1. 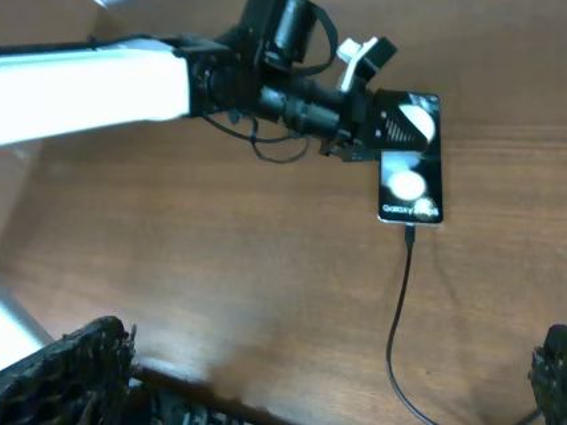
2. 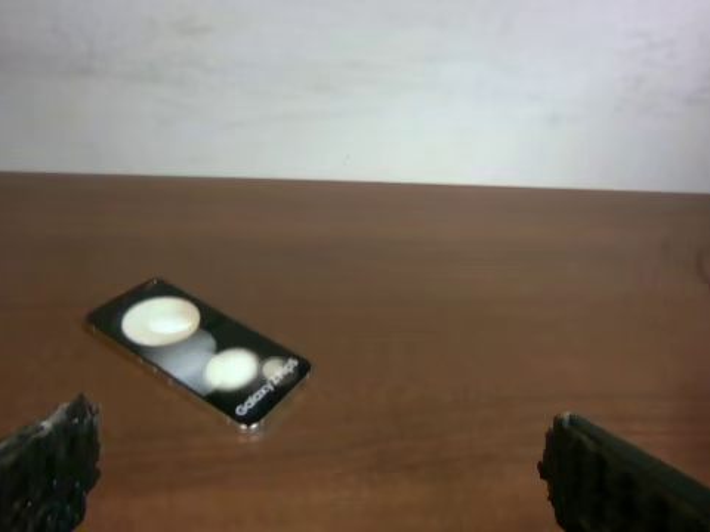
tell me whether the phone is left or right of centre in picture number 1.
Right
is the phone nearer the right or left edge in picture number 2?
Left
